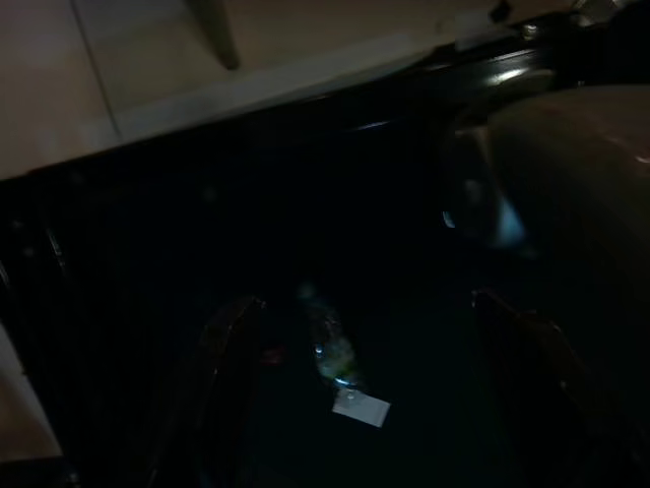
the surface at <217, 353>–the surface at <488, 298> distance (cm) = 7
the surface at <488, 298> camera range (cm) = 10
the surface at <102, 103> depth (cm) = 70
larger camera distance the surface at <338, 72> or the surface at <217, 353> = surface at <338, 72>
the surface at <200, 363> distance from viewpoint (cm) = 8
